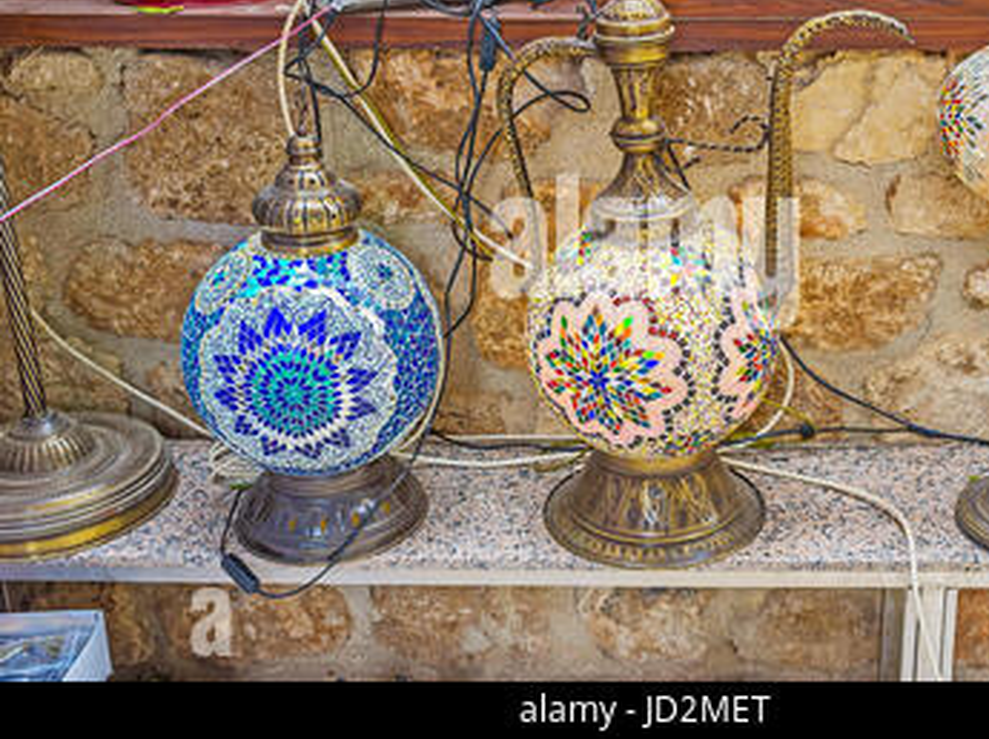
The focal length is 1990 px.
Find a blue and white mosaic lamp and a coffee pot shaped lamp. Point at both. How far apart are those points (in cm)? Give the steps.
Blue and white mosaic lamp: pixel (316, 370), depth ≈ 134.0 cm
Coffee pot shaped lamp: pixel (655, 307), depth ≈ 131.5 cm
Difference in the image plane ≈ 23.1 cm
Depth difference = 134.0 - 131.5 = 2.5 cm
Total distance = √(difference in the image plane² + depth difference²) = √(23.1² + 2.5²) = 23.2 cm
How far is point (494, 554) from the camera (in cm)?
143.8
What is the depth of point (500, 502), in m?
1.50
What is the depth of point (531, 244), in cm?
149.7
